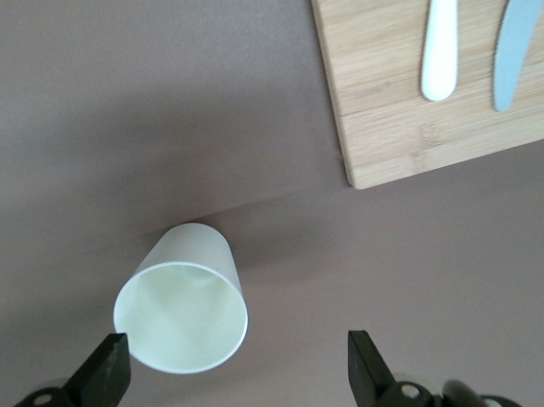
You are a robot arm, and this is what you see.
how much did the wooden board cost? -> i can't tell its price from the photo.
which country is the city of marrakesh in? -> marrakesh is in morocco.
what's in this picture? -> a white cup lies on a greyish surface near a light wooden board with a white-handled utensil and a pale blue one on it, and black gripper fingers show at the bottom edge.
How far does the spot at pixel (267, 377) sit from the cup at (184, 306) (centimeters)? No need to be exact. Just the number. -> 12
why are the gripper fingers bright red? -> they're black, not red.
Judging from the image, how far is the spot at pixel (114, 13) from the spot at pixel (272, 294) (centimeters)? No need to be exact. Just the number. -> 23
Range to the cup at (184, 306) (centimeters)? No need to be exact. Just the number. -> 27
how far behind the spot at pixel (88, 227), depth-wise, is the spot at pixel (267, 377) (centimeters)? No need to be exact. Just the number. -> 6
